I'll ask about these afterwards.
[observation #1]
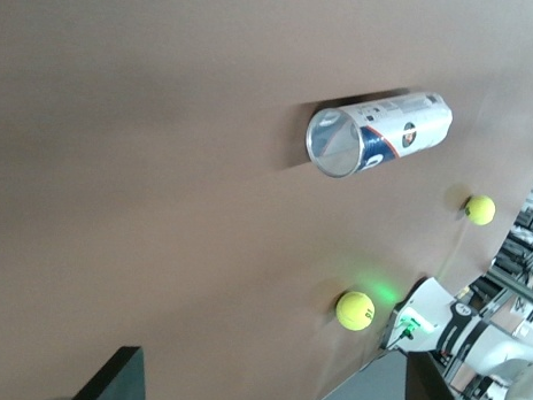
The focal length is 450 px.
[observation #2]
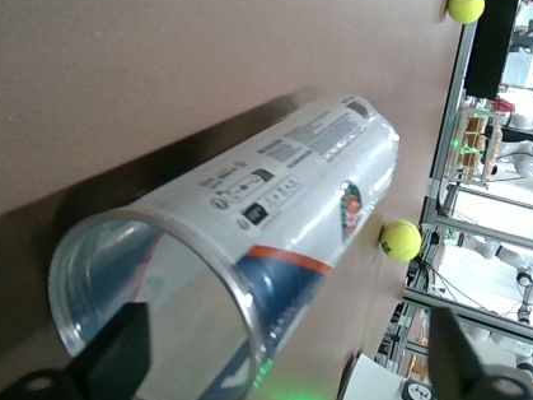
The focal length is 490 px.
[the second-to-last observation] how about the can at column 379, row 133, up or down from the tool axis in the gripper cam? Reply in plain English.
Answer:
Per the wrist feed, pointing the jaws at the can at column 379, row 133 needs a move up.
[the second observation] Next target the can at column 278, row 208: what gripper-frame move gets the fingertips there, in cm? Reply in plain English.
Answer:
Along the gripper's own axes, the can at column 278, row 208 is offset from the fingertips by 0.5cm left, 4.0cm up and 1.4cm forward.
